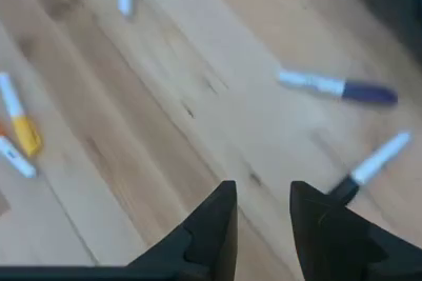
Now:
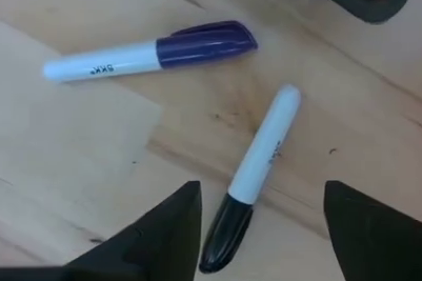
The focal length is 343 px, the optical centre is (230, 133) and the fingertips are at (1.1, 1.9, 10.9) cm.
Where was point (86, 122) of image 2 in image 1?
[283, 109]
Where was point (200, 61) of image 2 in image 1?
[363, 102]
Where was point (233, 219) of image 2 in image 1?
[348, 189]
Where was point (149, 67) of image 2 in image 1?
[335, 94]
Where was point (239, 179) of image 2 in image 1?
[360, 168]
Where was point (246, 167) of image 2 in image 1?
[366, 164]
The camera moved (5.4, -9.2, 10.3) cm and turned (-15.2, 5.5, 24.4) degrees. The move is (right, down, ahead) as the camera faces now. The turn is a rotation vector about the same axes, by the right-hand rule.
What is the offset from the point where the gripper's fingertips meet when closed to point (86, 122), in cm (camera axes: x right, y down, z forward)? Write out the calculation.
Match in image 1: (283, 109)
Lens distortion: small
Without the rotation = (283, 109) rotated by (15.2, -5.5, -24.4) degrees = (217, 3)
Parallax in x = 217 - 86 = 131 px
Pixels from centre = 217 - 230 = -13 px
Depth = (focal length * move right - pixels from centre * move ahead) / parallax = (343 * 5.4 - (-13) * 10.3) / 131 = (1852.2 - (-133.9)) / 131 = 1986.1 / 131 = 15.2 cm
Right of the camera = (x - centre x) * depth / focal length = (86 - 230) * 15.2 / 343 = -6.4 cm
Down from the camera = (y - centre y) * depth / focal length = (122 - 133) * 15.2 / 343 = -0.5 cm
Offset = (right, down, depth) - fingertips = (-6.4, -0.5, 15.2) - (1.1, 1.9, 10.9) = (-7.5, -2.4, 4.3) cm
Would the fingertips close on that exact spot? no
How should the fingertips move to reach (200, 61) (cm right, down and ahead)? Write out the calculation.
Match in image 1: (363, 102)
Lens distortion: small
Without the rotation = (363, 102) rotated by (15.2, -5.5, -24.4) degrees = (291, -39)
Parallax in y = -39 - 61 = -100 px
Pixels from centre = -39 - 133 = -172 px
Depth = (focal length * move down - pixels from centre * move ahead) / parallax = (343 * (-9.2) - (-172) * 10.3) / (-100) = (-3155.6 - (-1771.6)) / (-100) = -1384 / (-100) = 13.8 cm
Right of the camera = (x - centre x) * depth / focal length = (200 - 230) * 13.8 / 343 = -1.2 cm
Down from the camera = (y - centre y) * depth / focal length = (61 - 133) * 13.8 / 343 = -2.9 cm
Offset = (right, down, depth) - fingertips = (-1.2, -2.9, 13.8) - (1.1, 1.9, 10.9) = (-2.3, -4.8, 2.9) cm
Would the fingertips close on that exact spot? no
